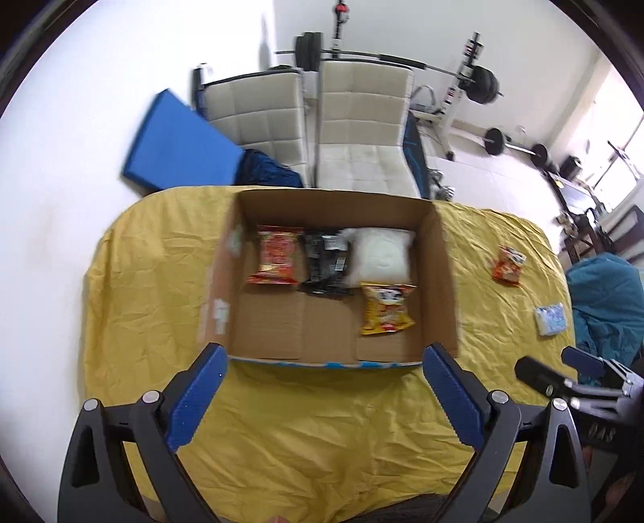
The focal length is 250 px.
Input: depth from camera for the surface at (336, 234)
Tell me briefly.
Output: It's about 43.7 centimeters away.
Input: Tell me if the surface at (527, 303) is beyond 19 centimeters from the camera.
Output: Yes
Input: Is the surface at (231, 89) more in the foreground than the surface at (346, 358)?
Output: No
Input: Camera-to-surface at (453, 80) range? Tell me briefly.
Output: The depth is 137.2 centimeters.
Input: is the surface at (174, 321) closer than 90 centimeters to the camera
Output: Yes
Input: What is the depth value of the surface at (255, 288)? Tell me briefly.
Output: It's roughly 41.3 centimeters from the lens.
